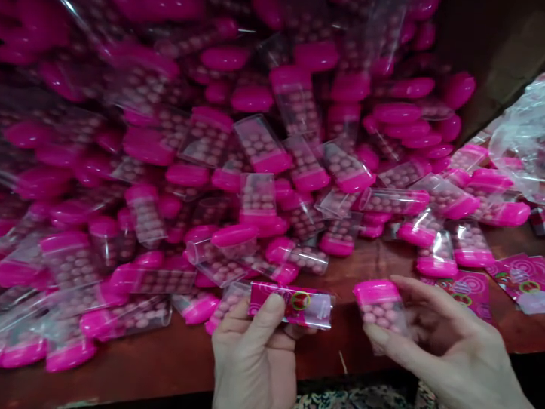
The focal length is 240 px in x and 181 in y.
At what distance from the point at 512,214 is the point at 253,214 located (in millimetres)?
266

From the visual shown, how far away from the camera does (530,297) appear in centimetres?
20.3

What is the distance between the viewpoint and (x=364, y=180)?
8.86 inches

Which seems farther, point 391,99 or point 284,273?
point 284,273

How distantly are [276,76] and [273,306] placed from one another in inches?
9.65

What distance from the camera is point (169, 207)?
0.799ft

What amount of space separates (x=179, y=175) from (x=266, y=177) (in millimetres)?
82

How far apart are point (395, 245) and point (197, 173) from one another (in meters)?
0.239

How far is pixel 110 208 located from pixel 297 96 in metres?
0.226

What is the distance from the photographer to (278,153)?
22.6cm

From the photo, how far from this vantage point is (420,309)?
0.188 meters

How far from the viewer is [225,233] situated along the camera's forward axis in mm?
206

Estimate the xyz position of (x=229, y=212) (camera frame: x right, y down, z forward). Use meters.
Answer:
(-0.046, 0.013, 0.271)

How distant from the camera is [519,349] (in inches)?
7.27

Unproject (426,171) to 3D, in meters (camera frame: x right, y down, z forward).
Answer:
(0.172, -0.049, 0.247)

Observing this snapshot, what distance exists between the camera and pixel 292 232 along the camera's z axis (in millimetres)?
278

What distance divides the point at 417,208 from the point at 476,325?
0.144 metres

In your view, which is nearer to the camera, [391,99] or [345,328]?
[391,99]

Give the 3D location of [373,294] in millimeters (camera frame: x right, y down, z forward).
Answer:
(89, 104, 193)

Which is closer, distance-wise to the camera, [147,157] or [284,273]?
[147,157]

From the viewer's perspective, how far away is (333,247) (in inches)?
10.40
